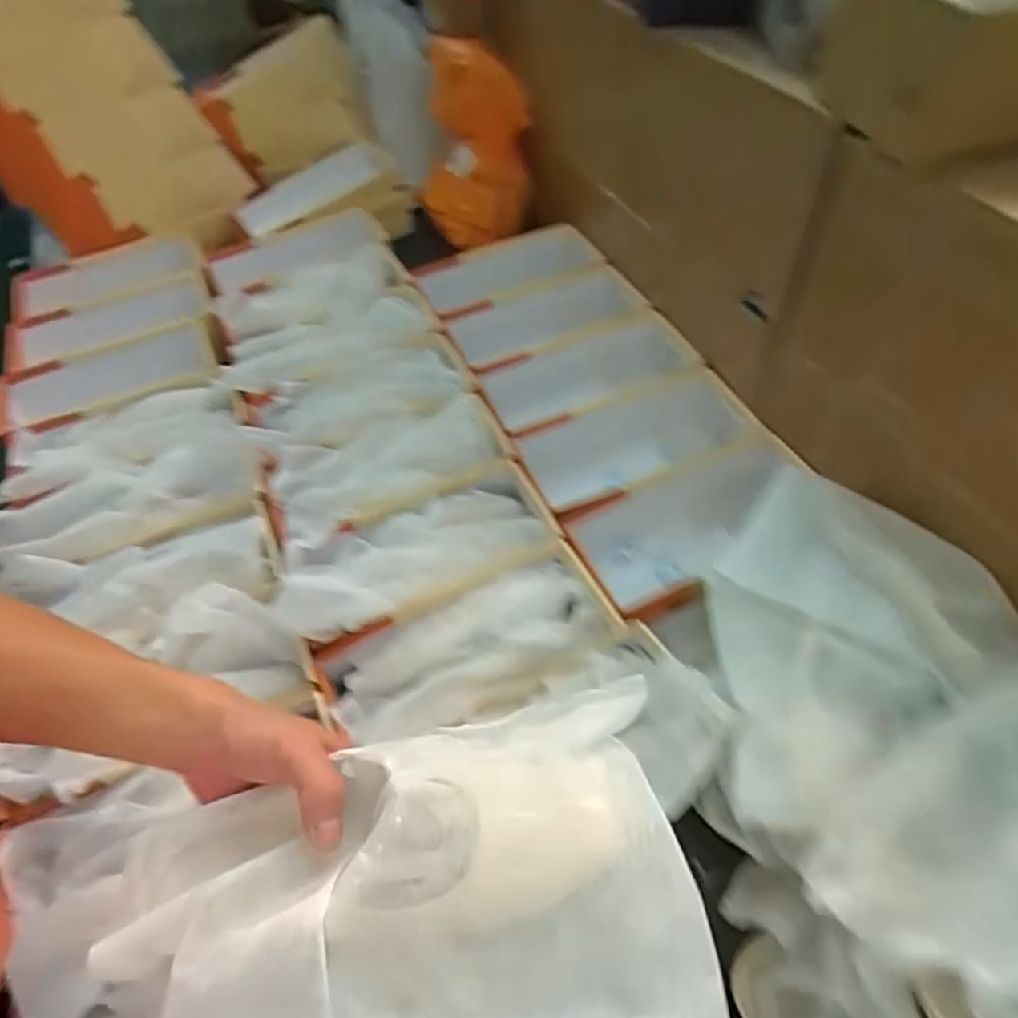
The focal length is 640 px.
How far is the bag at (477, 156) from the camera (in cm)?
105.5
